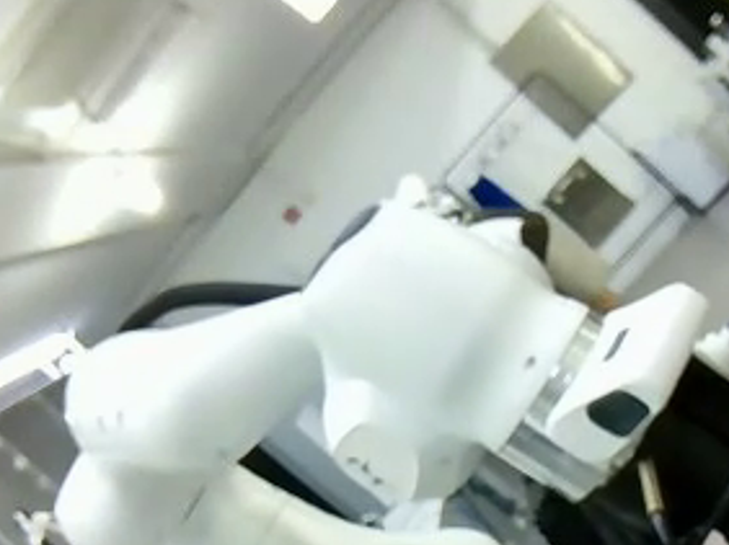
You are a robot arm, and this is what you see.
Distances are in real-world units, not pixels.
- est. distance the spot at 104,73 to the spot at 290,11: 146 cm.
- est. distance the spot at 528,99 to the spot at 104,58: 309 cm.
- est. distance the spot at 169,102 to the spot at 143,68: 47 cm.
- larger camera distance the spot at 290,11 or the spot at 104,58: The spot at 290,11.
